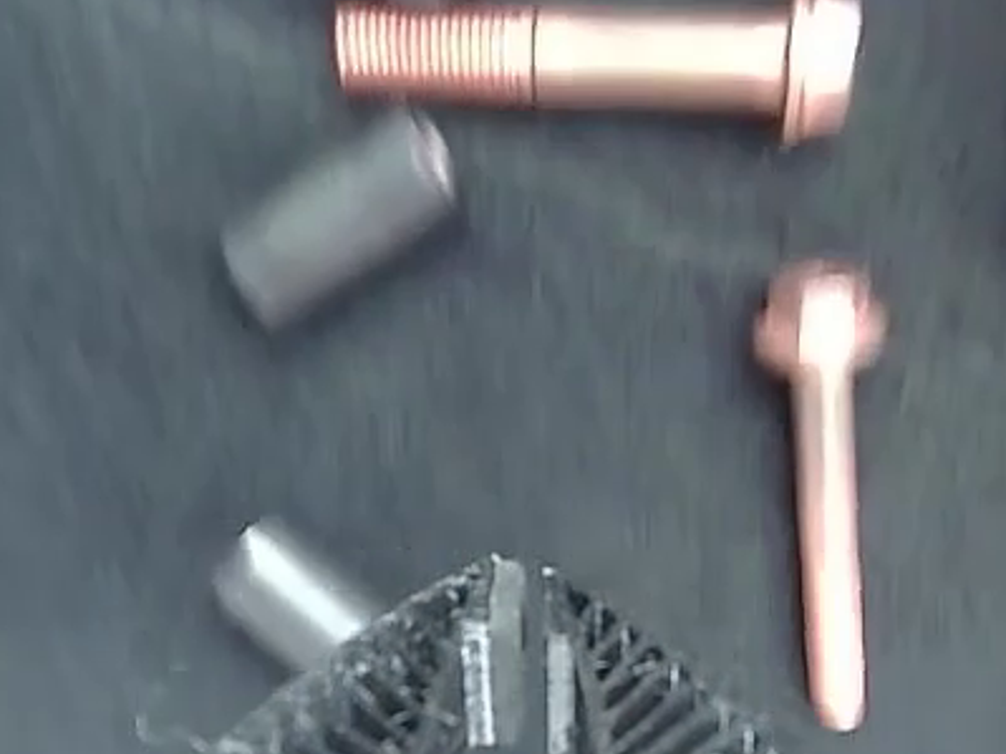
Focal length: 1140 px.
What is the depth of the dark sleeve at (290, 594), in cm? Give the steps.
True size ~ 1.7 cm
Endpoints: (254, 638), (319, 561)
Size in the image = sqrt((319 - 254)**2 + (638 - 561)**2) = 101 px
Depth = focal length * true size / size in the image = 1140 * 1.7 / 101 = 19.2 cm
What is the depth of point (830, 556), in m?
0.196
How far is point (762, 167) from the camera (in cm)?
17.8
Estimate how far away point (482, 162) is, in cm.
18.0
